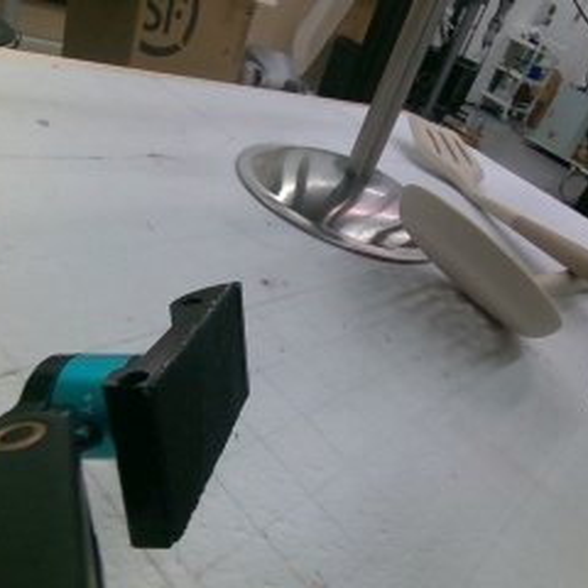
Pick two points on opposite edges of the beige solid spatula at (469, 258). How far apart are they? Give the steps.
True span ≈ 9.2 cm
Edge pixels: (400, 204), (559, 327)
Span in pixels = √((559 − 400)² + (327 − 204)²) = 201 px
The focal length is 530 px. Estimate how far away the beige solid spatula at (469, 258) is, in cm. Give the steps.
Depth = focal length × true span / span in pixels = 530 × 9.2 / 201 = 24.3 cm
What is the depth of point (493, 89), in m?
4.428
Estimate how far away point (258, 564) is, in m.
0.134
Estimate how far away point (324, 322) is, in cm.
23.2
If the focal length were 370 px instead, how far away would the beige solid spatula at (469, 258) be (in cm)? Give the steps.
Depth = focal length × true span / span in pixels = 370 × 9.2 / 201 = 16.9 cm
